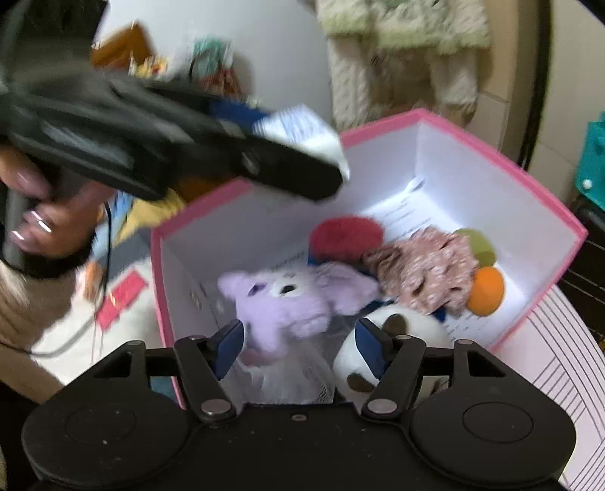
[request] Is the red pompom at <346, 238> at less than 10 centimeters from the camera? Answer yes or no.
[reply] No
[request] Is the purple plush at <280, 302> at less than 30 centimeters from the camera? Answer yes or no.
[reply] Yes
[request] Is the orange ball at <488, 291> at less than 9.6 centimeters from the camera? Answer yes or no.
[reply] No
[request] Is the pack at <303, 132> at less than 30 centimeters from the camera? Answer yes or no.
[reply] Yes
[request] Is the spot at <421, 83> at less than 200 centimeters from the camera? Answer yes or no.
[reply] Yes
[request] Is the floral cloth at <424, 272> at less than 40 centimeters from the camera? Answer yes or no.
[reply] Yes
